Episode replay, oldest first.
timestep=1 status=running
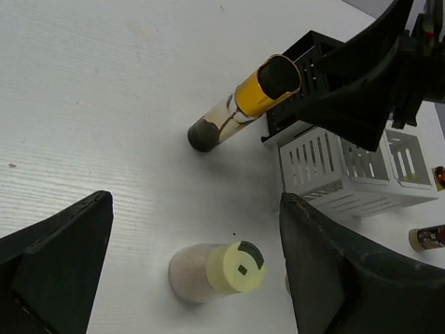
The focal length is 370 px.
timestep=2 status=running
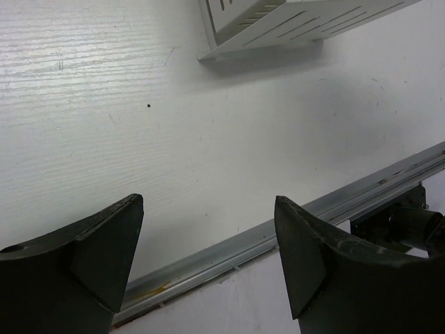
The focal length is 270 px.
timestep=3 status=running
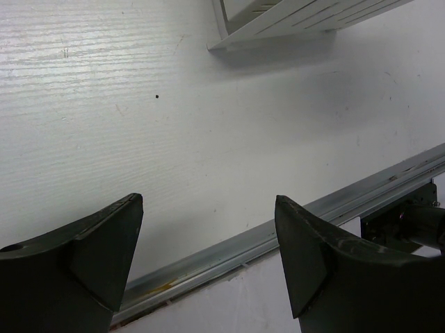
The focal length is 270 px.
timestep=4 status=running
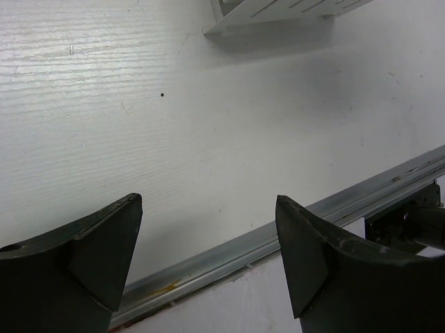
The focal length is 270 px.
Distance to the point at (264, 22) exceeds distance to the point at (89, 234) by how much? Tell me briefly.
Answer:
by 19.8 centimetres
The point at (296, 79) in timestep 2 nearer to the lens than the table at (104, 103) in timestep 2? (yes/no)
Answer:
No.
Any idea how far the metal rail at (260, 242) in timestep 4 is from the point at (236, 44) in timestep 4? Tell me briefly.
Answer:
I get 21.9 centimetres.
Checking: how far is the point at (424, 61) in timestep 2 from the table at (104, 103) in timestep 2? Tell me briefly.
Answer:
Looks like 53.4 centimetres.
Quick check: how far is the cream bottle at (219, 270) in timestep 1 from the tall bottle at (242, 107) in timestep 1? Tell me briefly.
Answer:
Roughly 16.7 centimetres in a straight line.
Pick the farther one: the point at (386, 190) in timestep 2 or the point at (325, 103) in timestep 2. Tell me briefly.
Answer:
The point at (386, 190) in timestep 2 is more distant.
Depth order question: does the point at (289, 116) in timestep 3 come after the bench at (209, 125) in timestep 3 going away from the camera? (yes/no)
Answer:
Yes.
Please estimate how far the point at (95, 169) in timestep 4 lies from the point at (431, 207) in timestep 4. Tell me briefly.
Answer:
The distance is about 47.1 centimetres.
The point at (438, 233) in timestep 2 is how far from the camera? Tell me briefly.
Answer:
37.3 centimetres from the camera.
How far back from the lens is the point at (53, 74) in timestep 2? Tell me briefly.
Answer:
It's about 21.8 centimetres away.
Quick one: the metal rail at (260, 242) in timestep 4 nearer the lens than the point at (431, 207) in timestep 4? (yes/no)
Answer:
Yes.
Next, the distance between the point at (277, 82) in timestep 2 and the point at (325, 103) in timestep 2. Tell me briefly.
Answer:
Around 8.5 centimetres, point to point.
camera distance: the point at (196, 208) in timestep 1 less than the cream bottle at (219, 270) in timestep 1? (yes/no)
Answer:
No.
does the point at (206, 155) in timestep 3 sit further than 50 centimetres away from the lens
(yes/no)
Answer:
No.
